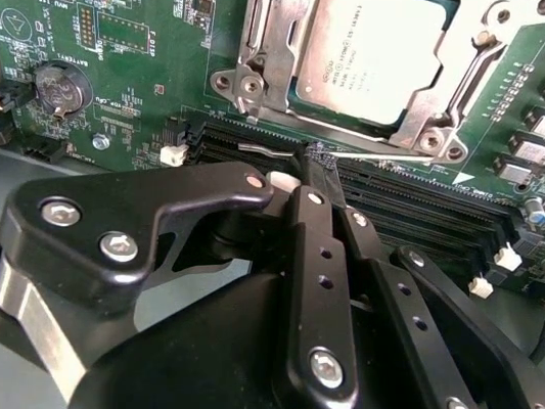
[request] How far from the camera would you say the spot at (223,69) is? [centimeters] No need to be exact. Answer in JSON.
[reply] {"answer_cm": 15}
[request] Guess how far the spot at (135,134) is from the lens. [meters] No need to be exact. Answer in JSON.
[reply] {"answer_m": 0.18}
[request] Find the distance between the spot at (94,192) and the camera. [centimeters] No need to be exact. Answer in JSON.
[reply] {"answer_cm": 8}
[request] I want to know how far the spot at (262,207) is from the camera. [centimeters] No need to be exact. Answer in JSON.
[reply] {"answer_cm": 11}
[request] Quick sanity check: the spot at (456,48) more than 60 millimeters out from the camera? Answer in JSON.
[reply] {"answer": true}
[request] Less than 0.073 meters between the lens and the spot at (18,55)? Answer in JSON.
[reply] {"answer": false}
